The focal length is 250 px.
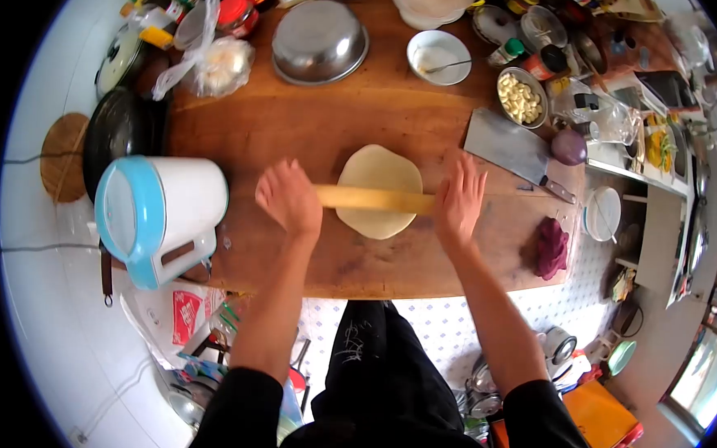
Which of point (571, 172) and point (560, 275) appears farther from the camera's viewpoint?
point (560, 275)

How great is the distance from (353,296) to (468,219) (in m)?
0.29

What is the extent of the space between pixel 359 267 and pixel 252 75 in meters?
0.48

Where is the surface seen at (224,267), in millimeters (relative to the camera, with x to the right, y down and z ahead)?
(-319, 103, 527)

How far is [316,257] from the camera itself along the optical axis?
51.2cm

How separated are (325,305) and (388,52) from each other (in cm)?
118.8

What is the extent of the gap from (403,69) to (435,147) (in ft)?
0.59

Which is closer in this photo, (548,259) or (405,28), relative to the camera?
(405,28)

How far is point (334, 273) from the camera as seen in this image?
0.52 metres

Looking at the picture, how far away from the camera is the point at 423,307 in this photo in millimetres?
1275

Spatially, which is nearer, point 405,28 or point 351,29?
point 351,29

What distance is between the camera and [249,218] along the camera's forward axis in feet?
1.68

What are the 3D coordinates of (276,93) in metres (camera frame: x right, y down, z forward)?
(-0.177, -0.268, 0.454)

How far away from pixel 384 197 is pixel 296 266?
0.18m

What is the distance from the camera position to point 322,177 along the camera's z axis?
48.1 cm

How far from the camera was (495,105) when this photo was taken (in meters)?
0.45

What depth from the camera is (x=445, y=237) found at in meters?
0.39

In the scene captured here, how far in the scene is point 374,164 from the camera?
454 millimetres

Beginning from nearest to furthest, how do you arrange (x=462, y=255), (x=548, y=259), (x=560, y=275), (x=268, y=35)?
(x=462, y=255)
(x=268, y=35)
(x=548, y=259)
(x=560, y=275)

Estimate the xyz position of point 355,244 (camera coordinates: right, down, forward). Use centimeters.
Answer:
(-0.6, 4.0, 50.5)

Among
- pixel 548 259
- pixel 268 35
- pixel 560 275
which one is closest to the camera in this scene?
pixel 268 35

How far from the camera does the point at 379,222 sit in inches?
19.10

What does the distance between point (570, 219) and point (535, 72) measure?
385mm
